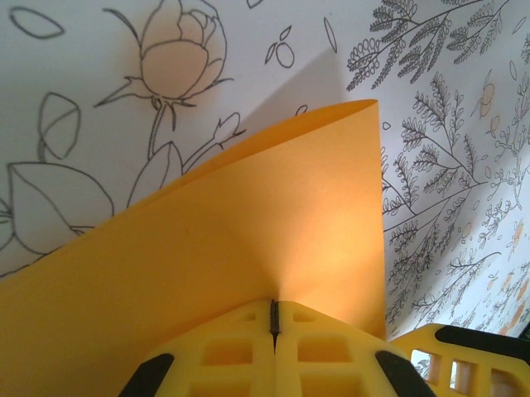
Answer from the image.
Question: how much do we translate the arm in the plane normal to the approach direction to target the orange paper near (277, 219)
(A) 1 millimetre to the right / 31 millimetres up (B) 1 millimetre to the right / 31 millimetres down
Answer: A

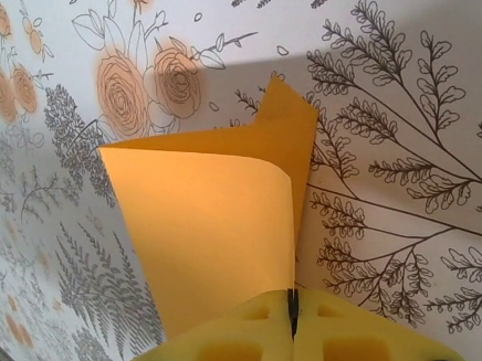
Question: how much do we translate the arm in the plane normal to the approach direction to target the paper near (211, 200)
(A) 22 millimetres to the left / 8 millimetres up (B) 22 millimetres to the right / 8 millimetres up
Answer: A

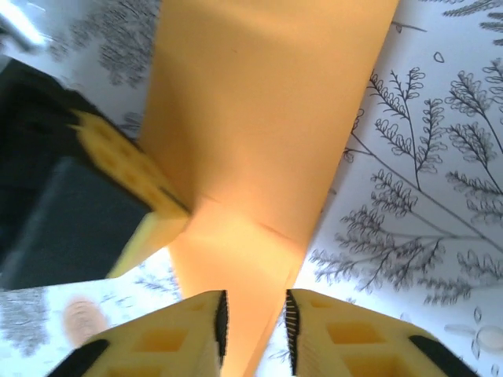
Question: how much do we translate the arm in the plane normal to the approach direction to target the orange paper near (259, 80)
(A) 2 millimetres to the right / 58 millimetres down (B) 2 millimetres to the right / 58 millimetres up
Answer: B

